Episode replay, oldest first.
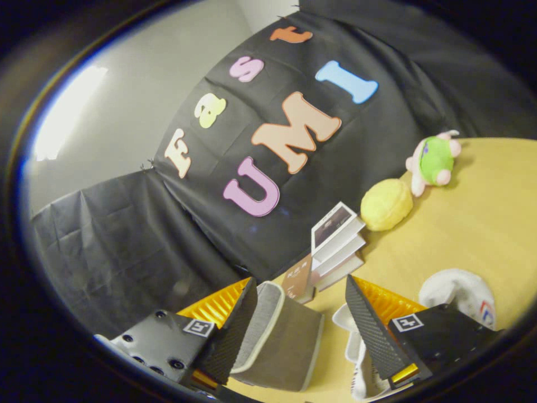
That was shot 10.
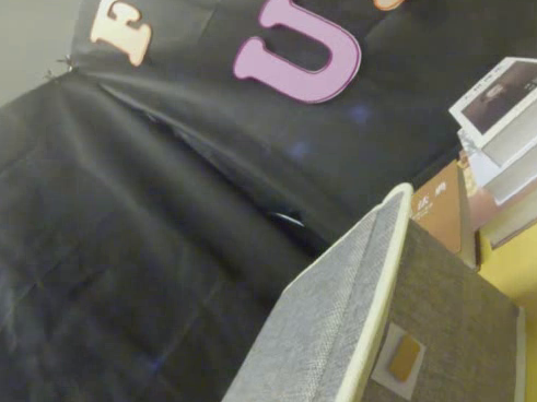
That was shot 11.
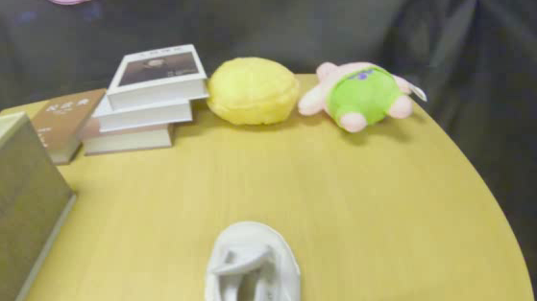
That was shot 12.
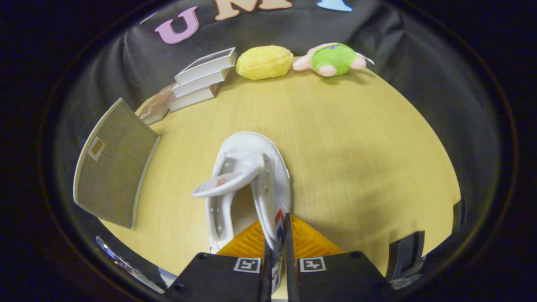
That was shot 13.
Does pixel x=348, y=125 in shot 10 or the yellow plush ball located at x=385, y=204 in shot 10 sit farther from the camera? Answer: pixel x=348, y=125 in shot 10
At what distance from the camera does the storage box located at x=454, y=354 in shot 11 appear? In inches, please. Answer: 7.0 in
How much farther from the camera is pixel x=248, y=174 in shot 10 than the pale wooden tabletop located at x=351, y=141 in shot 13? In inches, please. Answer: 33.2 in
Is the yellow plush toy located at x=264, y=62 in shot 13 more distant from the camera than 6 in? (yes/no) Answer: yes
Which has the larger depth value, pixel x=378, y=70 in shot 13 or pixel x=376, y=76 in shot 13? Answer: pixel x=378, y=70 in shot 13
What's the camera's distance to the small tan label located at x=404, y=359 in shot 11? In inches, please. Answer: 6.2 in
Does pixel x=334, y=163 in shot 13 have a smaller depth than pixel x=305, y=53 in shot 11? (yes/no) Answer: yes
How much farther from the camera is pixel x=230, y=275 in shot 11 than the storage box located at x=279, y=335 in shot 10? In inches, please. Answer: 29.6 in
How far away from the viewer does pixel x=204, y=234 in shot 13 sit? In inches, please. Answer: 6.7 in
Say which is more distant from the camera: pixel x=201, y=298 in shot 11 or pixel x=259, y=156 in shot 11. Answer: pixel x=259, y=156 in shot 11
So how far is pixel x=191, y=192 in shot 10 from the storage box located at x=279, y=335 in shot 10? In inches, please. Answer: 48.4 in
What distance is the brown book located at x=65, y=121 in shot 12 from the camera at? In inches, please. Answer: 21.1 in
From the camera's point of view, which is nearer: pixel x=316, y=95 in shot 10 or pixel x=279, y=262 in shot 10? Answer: pixel x=316, y=95 in shot 10
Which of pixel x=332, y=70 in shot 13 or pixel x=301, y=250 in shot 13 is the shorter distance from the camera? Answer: pixel x=301, y=250 in shot 13
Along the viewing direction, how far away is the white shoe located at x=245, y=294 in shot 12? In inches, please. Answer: 10.2 in
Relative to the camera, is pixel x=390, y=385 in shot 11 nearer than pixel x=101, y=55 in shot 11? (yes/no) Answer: yes
